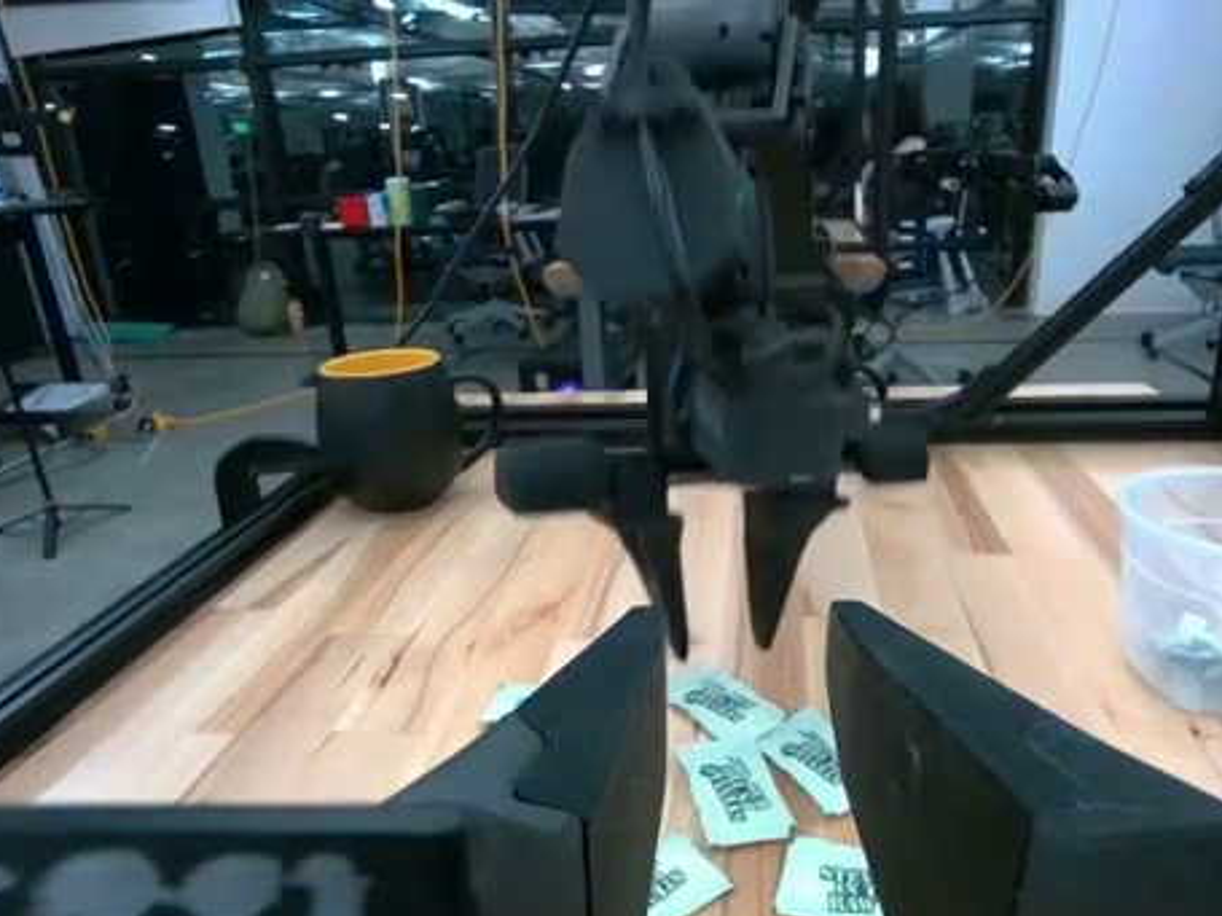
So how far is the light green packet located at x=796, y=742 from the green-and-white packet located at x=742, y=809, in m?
They're about 0.047 m apart.

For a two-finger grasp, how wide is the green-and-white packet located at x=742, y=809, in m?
About 0.033 m.

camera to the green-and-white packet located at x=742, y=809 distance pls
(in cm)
Maybe 33.9 cm.

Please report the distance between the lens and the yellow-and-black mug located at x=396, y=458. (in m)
Roughly 0.621 m from the viewpoint.

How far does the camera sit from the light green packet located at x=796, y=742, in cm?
37.5 cm, roughly.

